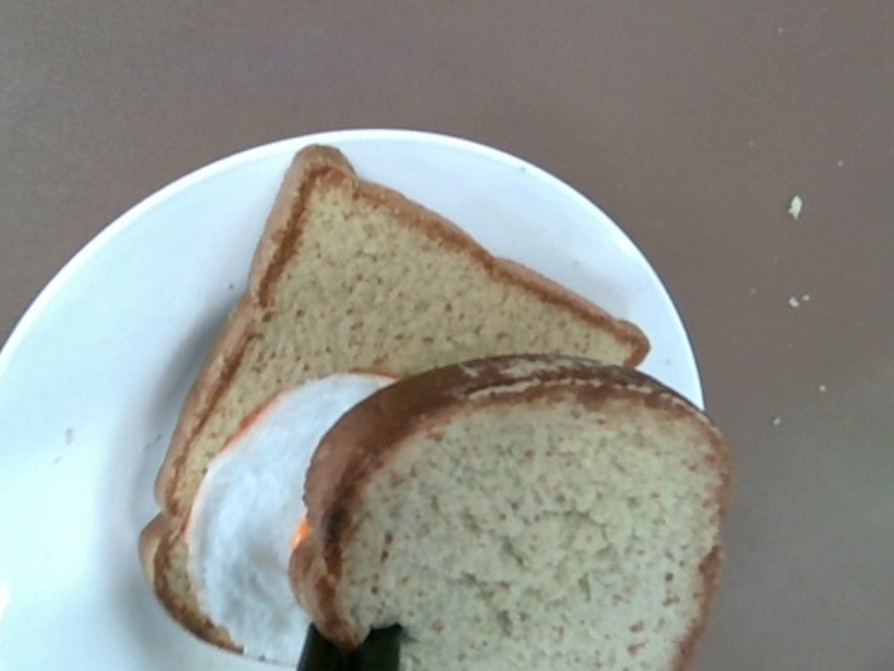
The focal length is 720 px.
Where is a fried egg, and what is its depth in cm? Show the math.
Position in the image: (255, 515)
Edge pixels: (229, 630), (315, 381)
Span in pixels = √((315 - 229)² + (630 - 381)²) = 263 px
Actual span ≈ 6.9 cm
Distance from the camera = focal length · actual span / span in pixels = 720 · 6.9 / 263 = 18.9 cm
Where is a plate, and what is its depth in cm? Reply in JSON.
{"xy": [32, 515], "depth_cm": 17.5}
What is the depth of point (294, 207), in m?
0.166
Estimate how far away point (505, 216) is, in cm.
19.8
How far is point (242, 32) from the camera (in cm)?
19.2
